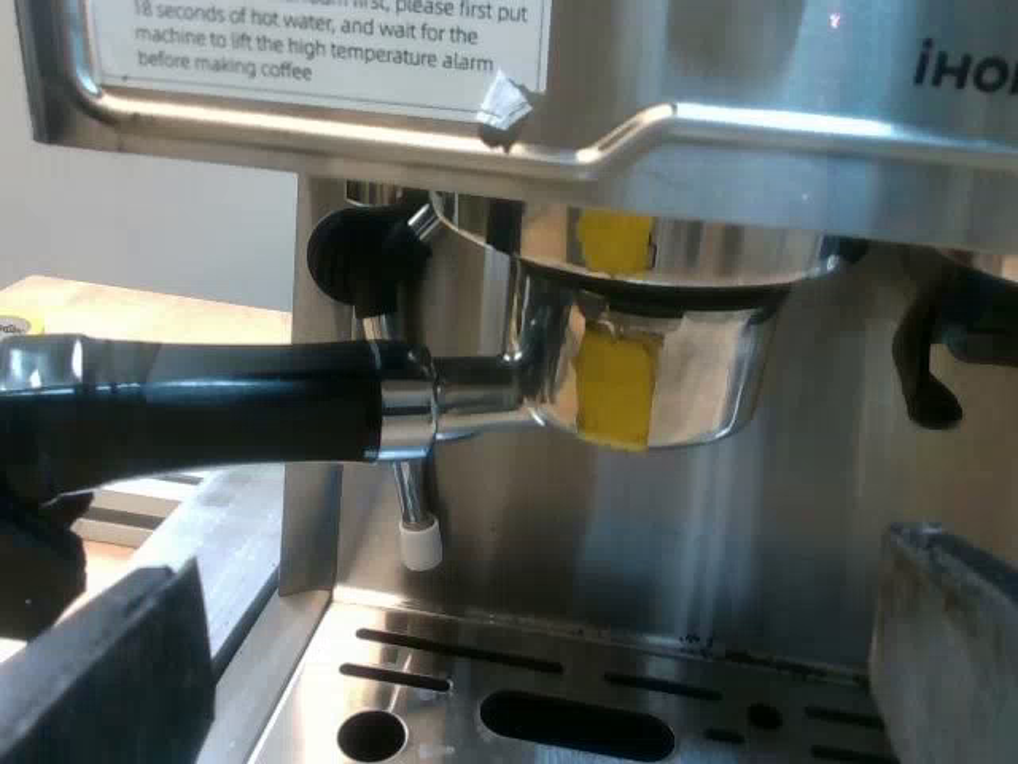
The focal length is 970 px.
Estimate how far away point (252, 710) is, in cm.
27.9
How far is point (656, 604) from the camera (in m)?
0.31
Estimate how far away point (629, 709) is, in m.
0.29
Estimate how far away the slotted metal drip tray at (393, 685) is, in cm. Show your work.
Real span ~ 16.6 cm
Edges: (291, 682), (835, 682)
Span in pixels = 835 - 291 = 544 px
Distance = focal length * real span / span in pixels = 970 * 16.6 / 544 = 29.6 cm
